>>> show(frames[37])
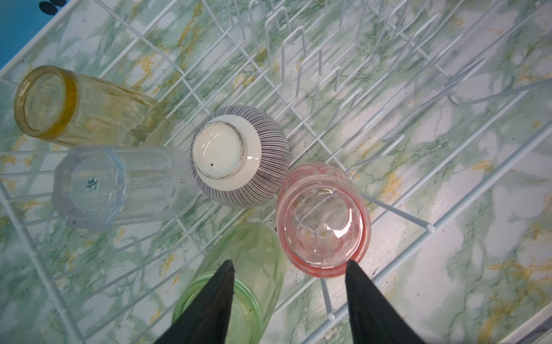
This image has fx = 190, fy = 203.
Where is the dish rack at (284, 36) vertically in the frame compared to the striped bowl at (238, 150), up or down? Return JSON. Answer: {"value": "up"}
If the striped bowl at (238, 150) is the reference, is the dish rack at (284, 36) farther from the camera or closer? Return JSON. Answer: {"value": "farther"}
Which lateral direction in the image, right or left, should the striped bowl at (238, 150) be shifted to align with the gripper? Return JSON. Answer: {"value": "right"}
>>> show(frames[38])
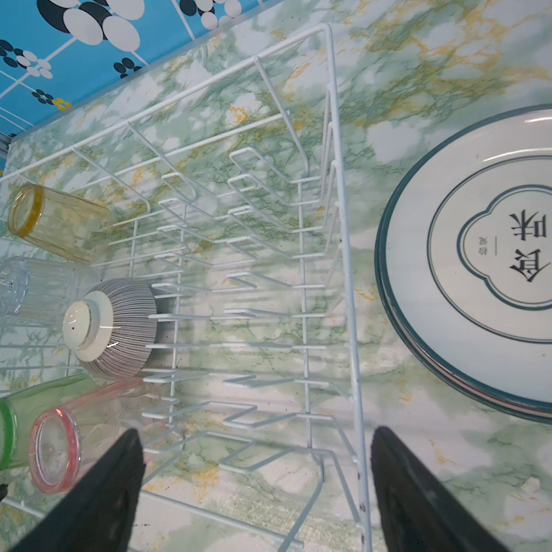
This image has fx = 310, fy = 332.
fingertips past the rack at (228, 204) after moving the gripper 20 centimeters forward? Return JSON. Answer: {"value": false}
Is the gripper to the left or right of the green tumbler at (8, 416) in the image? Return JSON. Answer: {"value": "right"}
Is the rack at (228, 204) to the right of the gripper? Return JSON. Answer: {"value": false}
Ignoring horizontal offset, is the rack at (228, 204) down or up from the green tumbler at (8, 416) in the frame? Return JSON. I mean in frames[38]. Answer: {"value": "up"}
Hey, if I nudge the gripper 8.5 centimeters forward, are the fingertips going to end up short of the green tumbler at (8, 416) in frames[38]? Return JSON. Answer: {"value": true}
